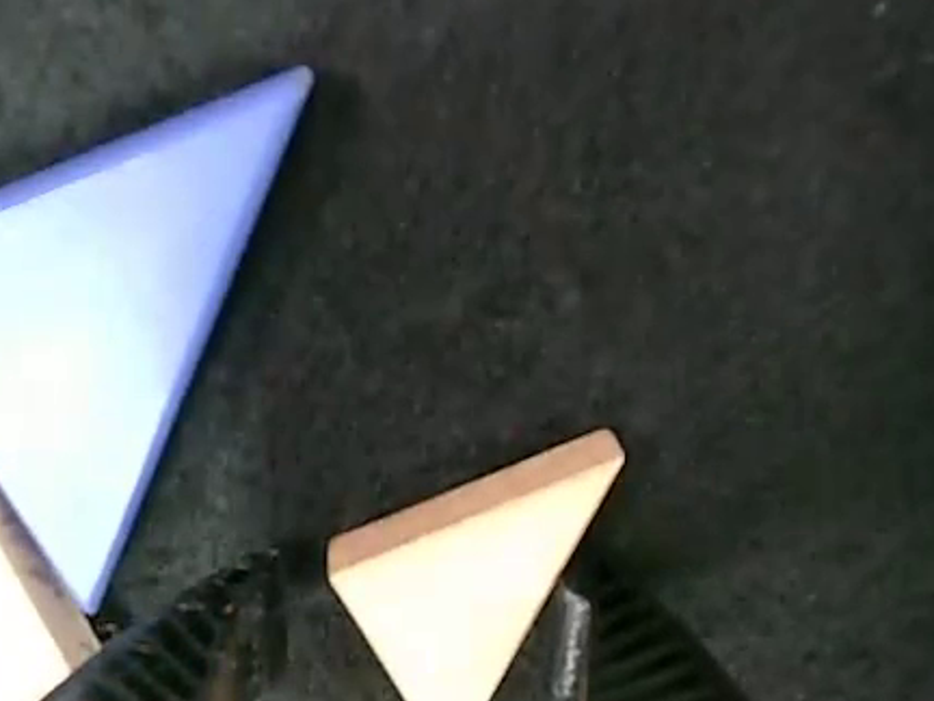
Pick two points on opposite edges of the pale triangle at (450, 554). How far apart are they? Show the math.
Physical size ≈ 2.2 cm
Edges: (385, 518), (542, 606)
Size in the image = √((542 - 385)² + (606 - 518)²) = 180 px
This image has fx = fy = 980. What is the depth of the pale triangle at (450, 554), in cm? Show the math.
Depth = focal length · physical size / size in the image = 980 · 2.2 / 180 = 12.0 cm
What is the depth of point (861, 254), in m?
0.101
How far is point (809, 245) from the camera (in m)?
0.100
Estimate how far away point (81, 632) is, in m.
0.128
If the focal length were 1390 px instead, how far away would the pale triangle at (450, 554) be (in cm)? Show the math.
Depth = focal length · physical size / size in the image = 1390 · 2.2 / 180 = 17.0 cm
